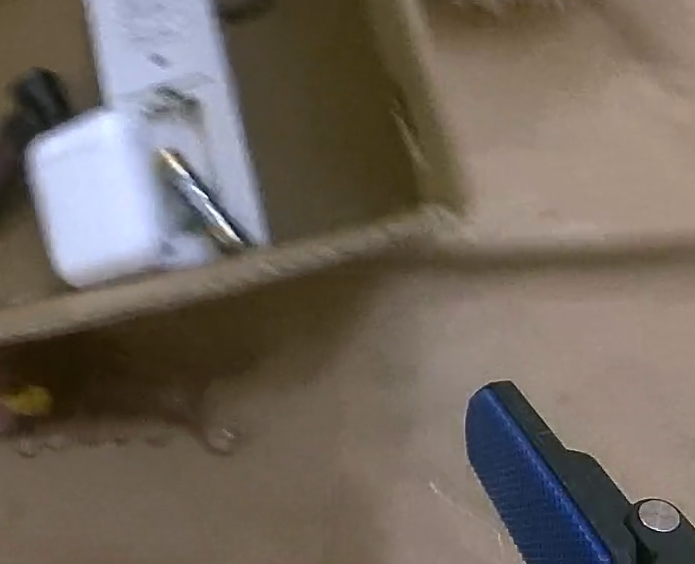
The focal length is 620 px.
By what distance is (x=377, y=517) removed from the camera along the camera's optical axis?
186 mm

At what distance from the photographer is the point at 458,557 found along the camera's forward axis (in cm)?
18.0

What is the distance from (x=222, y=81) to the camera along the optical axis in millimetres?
194

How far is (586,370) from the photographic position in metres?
0.188

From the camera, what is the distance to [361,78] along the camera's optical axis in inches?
8.25

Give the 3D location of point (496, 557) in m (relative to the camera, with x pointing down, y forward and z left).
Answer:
(0.087, 0.178, -0.050)

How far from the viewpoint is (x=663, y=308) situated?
0.620ft

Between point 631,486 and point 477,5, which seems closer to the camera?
point 631,486

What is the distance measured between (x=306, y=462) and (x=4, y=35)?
8.30 inches

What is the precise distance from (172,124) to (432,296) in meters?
0.105

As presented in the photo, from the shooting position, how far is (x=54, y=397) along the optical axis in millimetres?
205

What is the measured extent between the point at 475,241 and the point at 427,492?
3.24 inches

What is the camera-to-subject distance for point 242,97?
8.36 inches

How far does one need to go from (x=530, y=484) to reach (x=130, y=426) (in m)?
0.152

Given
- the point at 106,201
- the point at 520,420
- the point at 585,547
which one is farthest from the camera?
the point at 106,201

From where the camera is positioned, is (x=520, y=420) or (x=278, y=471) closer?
(x=520, y=420)

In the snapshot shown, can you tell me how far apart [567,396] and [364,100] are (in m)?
0.122

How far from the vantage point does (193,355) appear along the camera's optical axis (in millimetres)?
205

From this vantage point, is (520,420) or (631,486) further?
(631,486)

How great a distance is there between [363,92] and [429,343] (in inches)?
3.51

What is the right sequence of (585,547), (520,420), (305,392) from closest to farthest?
(585,547)
(520,420)
(305,392)

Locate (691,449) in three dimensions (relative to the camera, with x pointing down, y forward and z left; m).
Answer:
(0.057, 0.177, -0.117)

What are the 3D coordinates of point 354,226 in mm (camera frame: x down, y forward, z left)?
(-19, 209, -3)
